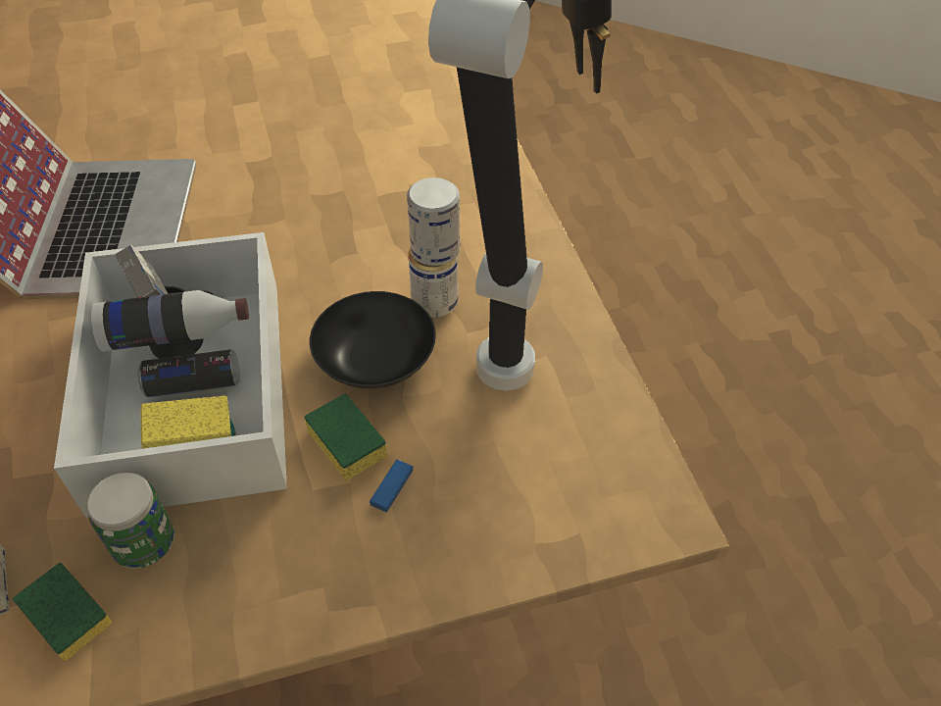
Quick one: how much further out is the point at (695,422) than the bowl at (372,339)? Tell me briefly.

I'd say 81 centimetres.

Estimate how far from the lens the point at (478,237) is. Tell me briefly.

The camera is 152 centimetres from the point at (478,237).

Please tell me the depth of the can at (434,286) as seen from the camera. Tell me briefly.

That's 134 centimetres.

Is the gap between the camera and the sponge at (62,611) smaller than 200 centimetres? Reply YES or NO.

YES

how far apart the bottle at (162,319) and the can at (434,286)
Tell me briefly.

Roughly 39 centimetres.

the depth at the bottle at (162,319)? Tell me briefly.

The depth is 121 centimetres.

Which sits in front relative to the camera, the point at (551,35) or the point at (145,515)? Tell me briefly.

Should be the point at (145,515).

